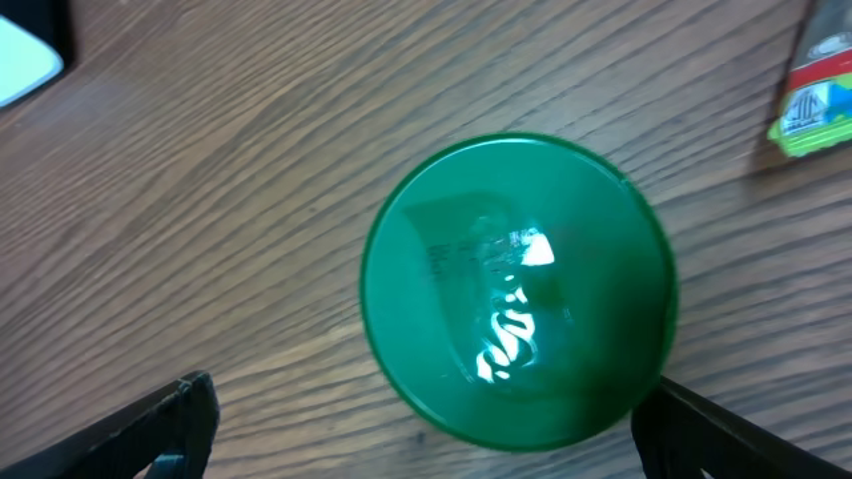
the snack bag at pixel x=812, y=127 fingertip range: 12.3 cm
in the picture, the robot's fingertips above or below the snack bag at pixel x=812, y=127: below
